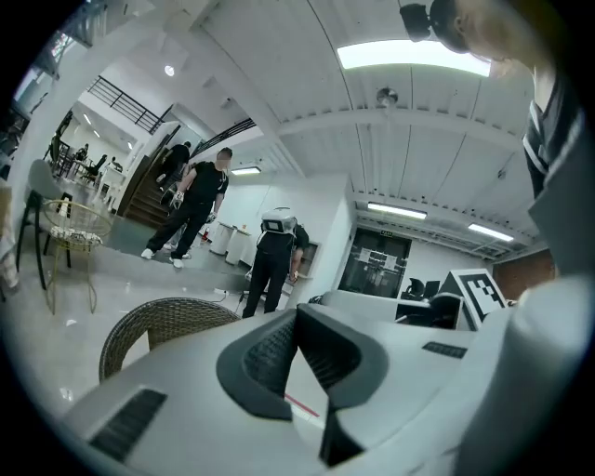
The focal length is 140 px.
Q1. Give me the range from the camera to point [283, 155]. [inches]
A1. Approximately 98.1 inches.

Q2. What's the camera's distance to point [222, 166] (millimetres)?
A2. Approximately 1407 millimetres.

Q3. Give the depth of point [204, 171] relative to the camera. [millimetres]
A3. Approximately 1296 millimetres.

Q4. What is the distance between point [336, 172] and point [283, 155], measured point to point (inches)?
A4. Approximately 41.8 inches.

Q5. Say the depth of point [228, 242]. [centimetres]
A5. Approximately 294.2 centimetres.

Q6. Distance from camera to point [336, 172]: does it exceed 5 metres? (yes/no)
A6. No.

